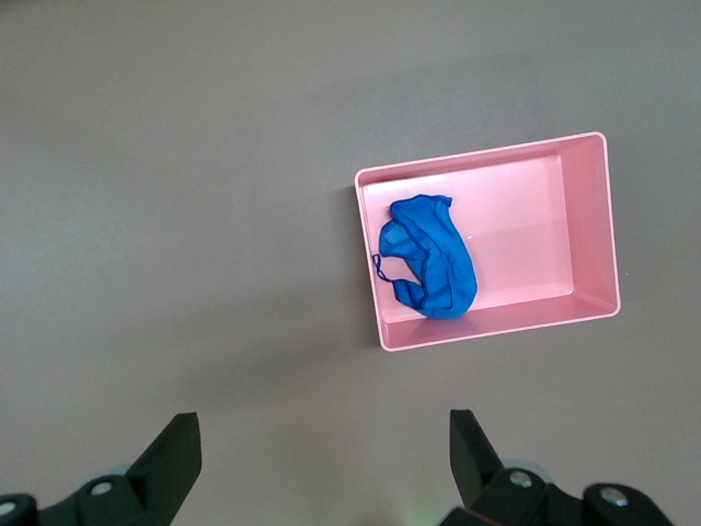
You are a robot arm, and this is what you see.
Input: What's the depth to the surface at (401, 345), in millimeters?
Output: 572 millimeters from the camera.
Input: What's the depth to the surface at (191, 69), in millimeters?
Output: 615 millimeters from the camera.
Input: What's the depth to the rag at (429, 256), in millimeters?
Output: 618 millimeters from the camera.
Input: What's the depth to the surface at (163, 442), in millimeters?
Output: 127 millimeters from the camera.
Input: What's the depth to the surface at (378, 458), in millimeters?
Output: 690 millimeters from the camera.
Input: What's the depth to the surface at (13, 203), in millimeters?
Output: 641 millimeters from the camera.
